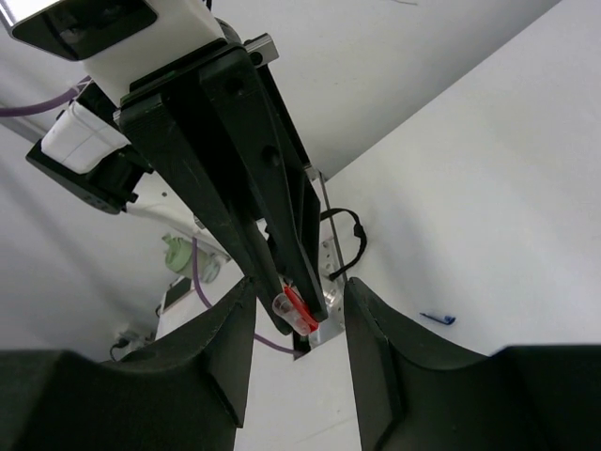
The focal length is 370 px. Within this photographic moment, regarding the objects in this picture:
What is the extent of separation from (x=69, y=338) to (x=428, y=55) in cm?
136.5

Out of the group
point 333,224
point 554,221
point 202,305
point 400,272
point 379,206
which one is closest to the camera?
point 554,221

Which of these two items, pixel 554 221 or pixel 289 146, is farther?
pixel 554 221

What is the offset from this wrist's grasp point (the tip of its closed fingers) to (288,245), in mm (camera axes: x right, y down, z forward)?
(-6, -14, 21)

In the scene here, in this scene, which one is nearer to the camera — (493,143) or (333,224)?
(493,143)

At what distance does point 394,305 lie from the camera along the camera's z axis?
1.782ft

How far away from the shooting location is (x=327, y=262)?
2.237 feet

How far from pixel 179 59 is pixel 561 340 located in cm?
43.4

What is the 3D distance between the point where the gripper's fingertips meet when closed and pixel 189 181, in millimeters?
68

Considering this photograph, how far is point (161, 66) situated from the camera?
0.156m

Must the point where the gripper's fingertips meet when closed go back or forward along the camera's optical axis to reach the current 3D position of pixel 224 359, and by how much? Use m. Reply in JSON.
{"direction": "back", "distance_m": 0.064}

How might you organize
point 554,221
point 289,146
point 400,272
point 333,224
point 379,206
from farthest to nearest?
point 333,224 → point 379,206 → point 400,272 → point 554,221 → point 289,146

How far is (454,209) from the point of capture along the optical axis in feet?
1.834

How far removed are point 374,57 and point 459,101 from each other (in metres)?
0.200

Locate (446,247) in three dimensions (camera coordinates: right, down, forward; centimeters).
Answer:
(20.2, 2.5, 53.5)

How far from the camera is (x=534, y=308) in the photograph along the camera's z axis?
1.356ft

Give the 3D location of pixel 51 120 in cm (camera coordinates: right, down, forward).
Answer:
(-52.6, -22.5, 75.0)

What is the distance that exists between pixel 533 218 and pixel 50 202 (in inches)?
39.36

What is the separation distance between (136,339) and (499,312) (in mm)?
1199

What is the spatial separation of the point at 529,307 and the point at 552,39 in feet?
1.522

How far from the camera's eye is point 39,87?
0.713 metres

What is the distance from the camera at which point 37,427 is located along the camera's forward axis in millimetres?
31

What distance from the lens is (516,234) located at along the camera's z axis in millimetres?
473

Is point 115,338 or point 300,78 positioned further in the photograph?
point 115,338

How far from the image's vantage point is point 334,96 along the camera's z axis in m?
0.797

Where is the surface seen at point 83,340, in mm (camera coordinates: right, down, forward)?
(-767, 378, 1252)

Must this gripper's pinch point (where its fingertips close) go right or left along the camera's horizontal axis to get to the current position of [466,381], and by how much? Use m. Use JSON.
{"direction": "right", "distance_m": 0.022}
